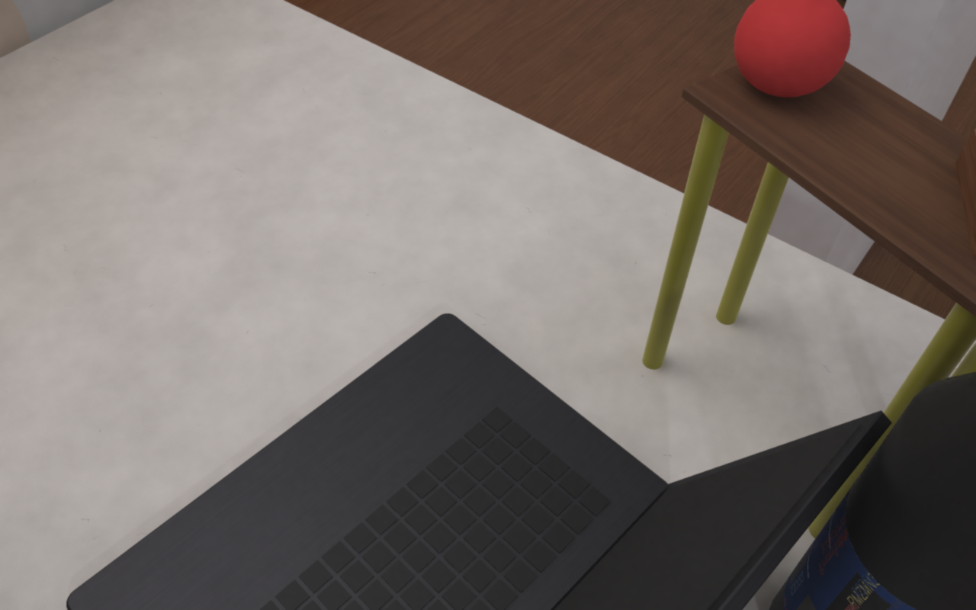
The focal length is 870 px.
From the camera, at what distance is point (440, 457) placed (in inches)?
24.66

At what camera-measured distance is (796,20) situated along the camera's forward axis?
465mm

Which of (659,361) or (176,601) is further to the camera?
(659,361)

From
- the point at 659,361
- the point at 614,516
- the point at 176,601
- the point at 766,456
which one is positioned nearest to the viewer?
the point at 766,456

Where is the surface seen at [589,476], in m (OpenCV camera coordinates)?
(0.072, 0.123, 0.619)

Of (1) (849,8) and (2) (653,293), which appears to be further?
(1) (849,8)

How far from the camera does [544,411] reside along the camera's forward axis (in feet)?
2.147

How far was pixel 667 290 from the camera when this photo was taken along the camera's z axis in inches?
24.59

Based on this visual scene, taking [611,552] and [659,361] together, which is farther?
[659,361]

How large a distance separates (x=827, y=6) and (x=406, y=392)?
1.274 ft

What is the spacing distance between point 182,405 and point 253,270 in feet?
0.472

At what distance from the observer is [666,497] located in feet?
1.931

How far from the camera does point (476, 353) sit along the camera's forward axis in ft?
2.259

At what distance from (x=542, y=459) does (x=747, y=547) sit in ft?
0.789

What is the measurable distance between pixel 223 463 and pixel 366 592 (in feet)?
0.503

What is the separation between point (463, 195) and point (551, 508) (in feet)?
1.107

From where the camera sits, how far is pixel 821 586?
0.475m

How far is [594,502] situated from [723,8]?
7.241 feet

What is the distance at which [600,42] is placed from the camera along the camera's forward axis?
93.25 inches

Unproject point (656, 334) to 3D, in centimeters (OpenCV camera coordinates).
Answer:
(12.9, 2.2, 66.3)

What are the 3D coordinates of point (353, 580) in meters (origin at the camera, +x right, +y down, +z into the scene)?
(-0.088, 0.180, 0.567)

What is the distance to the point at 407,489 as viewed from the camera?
61.1cm

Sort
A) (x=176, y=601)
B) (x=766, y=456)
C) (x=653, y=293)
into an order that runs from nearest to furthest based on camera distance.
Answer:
(x=766, y=456), (x=176, y=601), (x=653, y=293)
